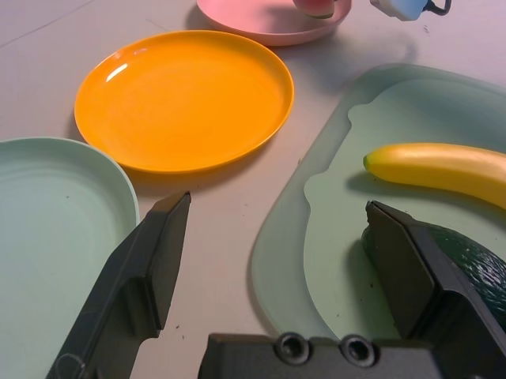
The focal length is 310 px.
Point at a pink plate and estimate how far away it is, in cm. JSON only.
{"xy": [273, 23], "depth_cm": 39.0}
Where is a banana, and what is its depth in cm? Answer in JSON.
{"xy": [468, 170], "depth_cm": 20.8}
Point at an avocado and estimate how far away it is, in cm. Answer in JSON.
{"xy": [482, 266], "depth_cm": 14.2}
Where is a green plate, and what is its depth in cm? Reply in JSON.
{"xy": [69, 208], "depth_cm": 23.0}
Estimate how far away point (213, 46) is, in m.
0.344
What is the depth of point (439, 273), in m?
0.081
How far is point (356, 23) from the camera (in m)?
0.395
